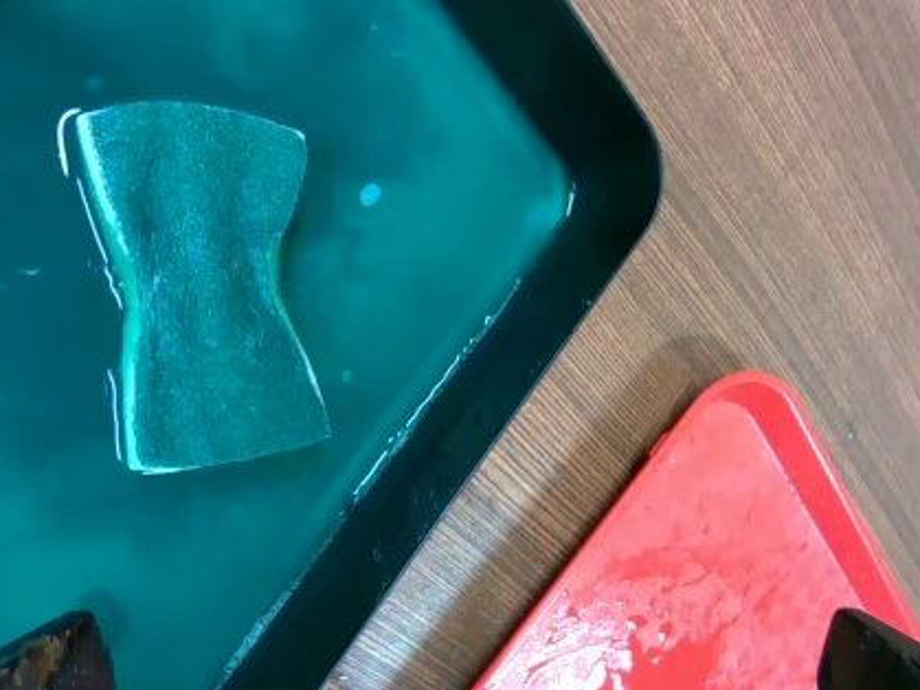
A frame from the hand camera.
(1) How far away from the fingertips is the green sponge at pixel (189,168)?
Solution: Around 13.5 cm to the green sponge at pixel (189,168).
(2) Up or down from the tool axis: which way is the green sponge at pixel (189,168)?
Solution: In the tool frame, pointing straight at the green sponge at pixel (189,168) requires the gripper to move up.
